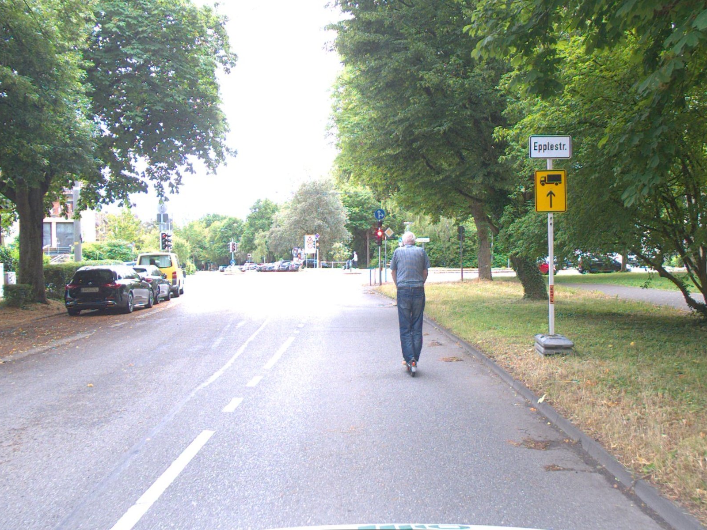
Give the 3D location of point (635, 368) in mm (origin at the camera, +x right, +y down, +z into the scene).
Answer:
(3302, 1156, 8262)

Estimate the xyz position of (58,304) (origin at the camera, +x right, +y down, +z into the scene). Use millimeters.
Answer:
(-9506, 1206, 23361)

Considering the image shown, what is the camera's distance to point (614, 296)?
21.6 meters

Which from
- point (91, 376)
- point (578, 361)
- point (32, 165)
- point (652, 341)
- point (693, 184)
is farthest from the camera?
point (32, 165)

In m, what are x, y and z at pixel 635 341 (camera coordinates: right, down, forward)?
(4.42, 1.14, 11.05)

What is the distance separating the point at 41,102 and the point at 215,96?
28.3ft

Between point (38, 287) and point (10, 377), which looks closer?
point (10, 377)

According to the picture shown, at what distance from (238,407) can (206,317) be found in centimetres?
1300

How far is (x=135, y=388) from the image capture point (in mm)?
8667

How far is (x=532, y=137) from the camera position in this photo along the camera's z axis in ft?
33.6

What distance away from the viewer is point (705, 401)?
6.32 m

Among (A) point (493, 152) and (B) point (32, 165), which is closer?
(B) point (32, 165)

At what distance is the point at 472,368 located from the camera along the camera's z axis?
10.4 m

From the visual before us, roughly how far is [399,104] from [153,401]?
1267 cm

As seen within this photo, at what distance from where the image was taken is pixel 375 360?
11204mm

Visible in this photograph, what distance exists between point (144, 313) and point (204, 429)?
652 inches

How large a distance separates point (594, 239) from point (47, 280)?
63.3 feet

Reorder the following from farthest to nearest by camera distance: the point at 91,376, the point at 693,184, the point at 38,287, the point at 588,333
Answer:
the point at 38,287, the point at 693,184, the point at 588,333, the point at 91,376

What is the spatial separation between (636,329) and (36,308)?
17.3 meters

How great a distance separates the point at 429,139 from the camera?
66.6 feet

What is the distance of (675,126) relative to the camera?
10.6 metres

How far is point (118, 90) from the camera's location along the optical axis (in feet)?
71.1

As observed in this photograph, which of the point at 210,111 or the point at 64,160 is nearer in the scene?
the point at 64,160
